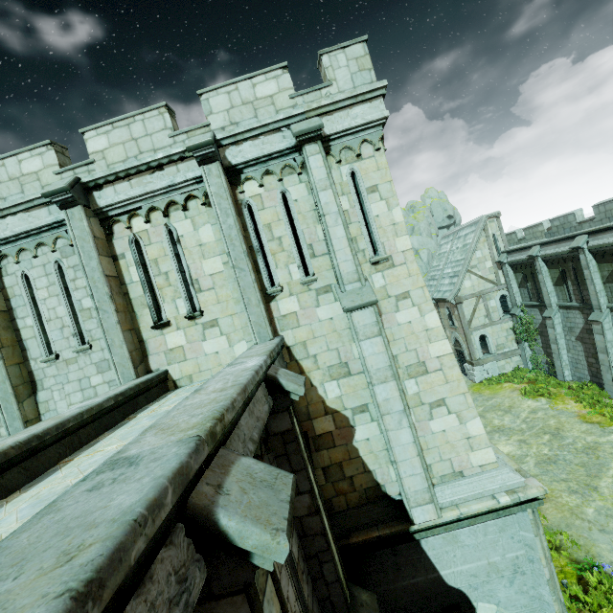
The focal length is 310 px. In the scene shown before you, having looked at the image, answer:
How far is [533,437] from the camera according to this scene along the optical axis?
16.8 metres

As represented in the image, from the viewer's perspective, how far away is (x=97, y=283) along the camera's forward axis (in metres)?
7.74

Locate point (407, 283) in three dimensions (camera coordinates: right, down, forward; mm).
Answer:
(2663, -618, 8078)

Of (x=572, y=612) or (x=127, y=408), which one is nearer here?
(x=127, y=408)

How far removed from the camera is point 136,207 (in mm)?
8148

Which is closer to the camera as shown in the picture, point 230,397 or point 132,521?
point 132,521

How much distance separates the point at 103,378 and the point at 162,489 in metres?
8.22

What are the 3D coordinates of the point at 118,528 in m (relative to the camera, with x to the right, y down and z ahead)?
(-0.83, 0.98, 1.36)

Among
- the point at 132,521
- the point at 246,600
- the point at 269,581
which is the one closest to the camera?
the point at 132,521

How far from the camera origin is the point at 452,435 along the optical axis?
787cm

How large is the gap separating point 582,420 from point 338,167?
19.6 m

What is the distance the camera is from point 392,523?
7535 mm

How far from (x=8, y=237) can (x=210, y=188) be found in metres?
5.61

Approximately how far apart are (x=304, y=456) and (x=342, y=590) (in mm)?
2399

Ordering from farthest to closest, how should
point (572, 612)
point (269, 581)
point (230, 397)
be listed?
point (572, 612)
point (230, 397)
point (269, 581)

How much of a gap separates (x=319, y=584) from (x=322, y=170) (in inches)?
338

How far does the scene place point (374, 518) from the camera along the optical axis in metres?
7.58

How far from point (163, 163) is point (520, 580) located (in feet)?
45.5

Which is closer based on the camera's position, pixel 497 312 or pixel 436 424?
pixel 436 424

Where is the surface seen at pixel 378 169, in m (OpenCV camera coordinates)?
(1.90, -3.61, 8.04)

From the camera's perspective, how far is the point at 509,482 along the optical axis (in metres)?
7.46

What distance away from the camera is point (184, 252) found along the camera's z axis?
27.0 feet

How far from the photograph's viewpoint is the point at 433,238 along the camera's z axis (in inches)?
1866
